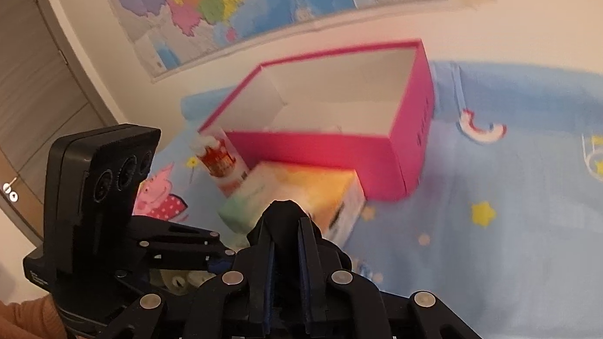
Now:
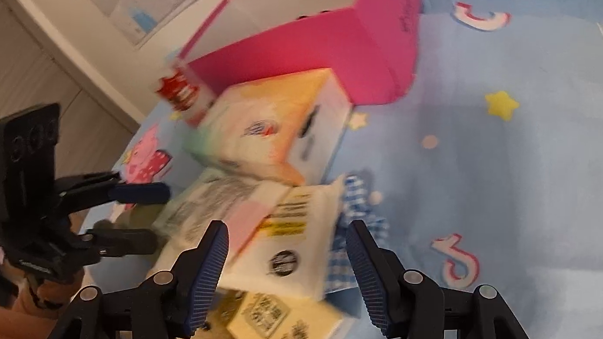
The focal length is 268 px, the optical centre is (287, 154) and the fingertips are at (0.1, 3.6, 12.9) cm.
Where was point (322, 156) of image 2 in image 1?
[340, 241]
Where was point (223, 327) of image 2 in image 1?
out of view
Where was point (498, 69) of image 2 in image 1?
[486, 181]
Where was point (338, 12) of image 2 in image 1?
[376, 138]
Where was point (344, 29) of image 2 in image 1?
[377, 149]
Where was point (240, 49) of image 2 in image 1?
[282, 139]
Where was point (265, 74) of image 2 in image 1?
[296, 160]
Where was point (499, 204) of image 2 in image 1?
[468, 292]
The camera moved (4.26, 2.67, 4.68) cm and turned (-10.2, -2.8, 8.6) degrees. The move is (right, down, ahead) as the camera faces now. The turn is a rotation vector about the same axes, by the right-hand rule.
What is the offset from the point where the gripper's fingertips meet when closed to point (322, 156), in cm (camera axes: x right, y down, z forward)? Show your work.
In image 1: (340, 241)
Lens distortion: too large to triangulate
Estimated depth ≈ 19.2 cm
Right of the camera = (x - centre x) * depth / focal length = (322 - 287) * 19.2 / 268 = 2.5 cm
Down from the camera = (y - centre y) * depth / focal length = (156 - 154) * 19.2 / 268 = 0.1 cm
From the fingertips = (right, down, depth) - fingertips = (2.5, 0.1, 19.2) - (0.1, 3.6, 12.9) = (2.4, -3.5, 6.3) cm
Between the fingers? no
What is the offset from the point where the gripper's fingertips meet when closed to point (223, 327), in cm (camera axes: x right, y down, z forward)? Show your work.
In image 1: out of view, so can't triangulate
Estimated depth ≈ 13.5 cm
Right of the camera ≈ -3.9 cm
Down from the camera ≈ 10.5 cm
From the fingertips = (right, down, depth) - fingertips = (-3.9, 10.5, 13.5) - (0.1, 3.6, 12.9) = (-4.0, 6.9, 0.6) cm
Between the fingers? no
